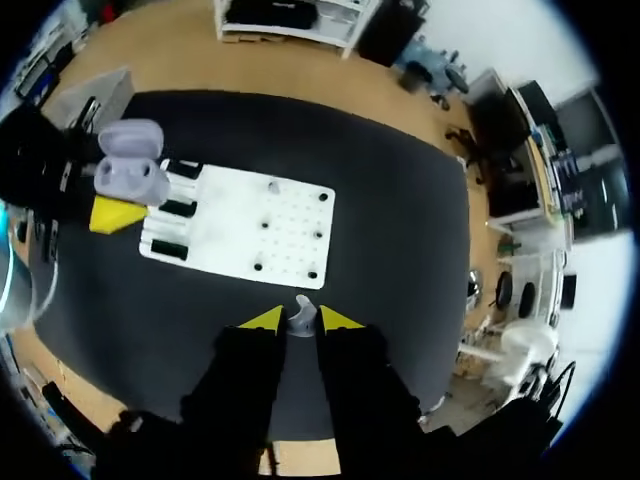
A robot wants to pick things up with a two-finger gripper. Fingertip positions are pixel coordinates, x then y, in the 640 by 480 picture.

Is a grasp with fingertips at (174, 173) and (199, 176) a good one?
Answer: No

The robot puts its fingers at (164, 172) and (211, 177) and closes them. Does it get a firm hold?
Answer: Yes

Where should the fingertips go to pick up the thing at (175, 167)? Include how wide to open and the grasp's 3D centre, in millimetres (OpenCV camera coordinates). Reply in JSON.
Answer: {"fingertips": [[182, 185], [190, 160]], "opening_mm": 43, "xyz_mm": [-190, -94, 284]}

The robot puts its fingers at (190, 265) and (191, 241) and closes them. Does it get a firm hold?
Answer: Yes

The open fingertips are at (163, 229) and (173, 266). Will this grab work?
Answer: Yes

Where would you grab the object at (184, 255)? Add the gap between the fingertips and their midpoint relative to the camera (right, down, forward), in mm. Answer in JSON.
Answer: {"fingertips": [[172, 263], [177, 236]], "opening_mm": 41, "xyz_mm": [-197, 26, 270]}

